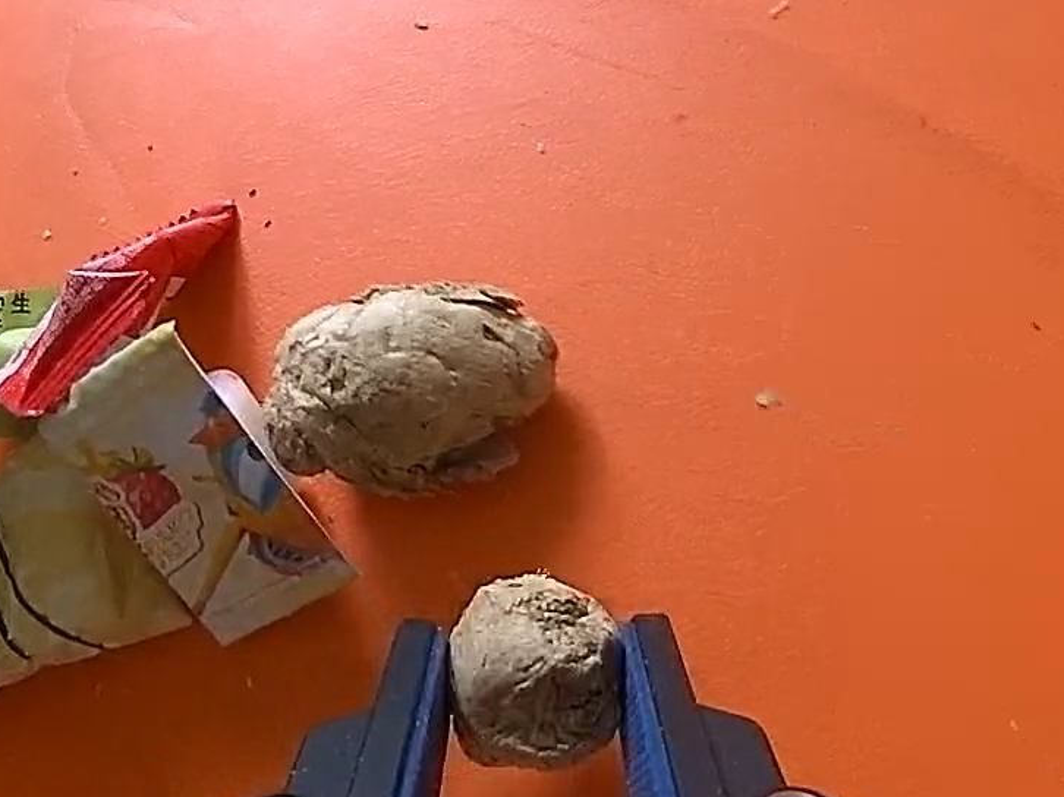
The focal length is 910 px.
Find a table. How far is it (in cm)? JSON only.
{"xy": [912, 257], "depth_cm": 14.5}
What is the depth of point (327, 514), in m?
0.15
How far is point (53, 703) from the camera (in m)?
0.15
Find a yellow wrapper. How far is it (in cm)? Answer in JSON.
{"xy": [47, 608], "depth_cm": 13.6}
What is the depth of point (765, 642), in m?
0.13
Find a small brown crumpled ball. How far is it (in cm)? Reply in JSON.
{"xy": [538, 681], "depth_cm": 10.6}
